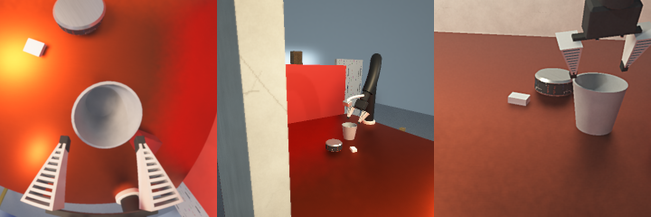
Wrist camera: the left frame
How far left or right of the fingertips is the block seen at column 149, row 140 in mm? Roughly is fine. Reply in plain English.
Should be 96 mm to the right.
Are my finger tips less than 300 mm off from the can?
Yes
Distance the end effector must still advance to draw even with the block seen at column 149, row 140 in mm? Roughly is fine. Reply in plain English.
Approximately 42 mm.
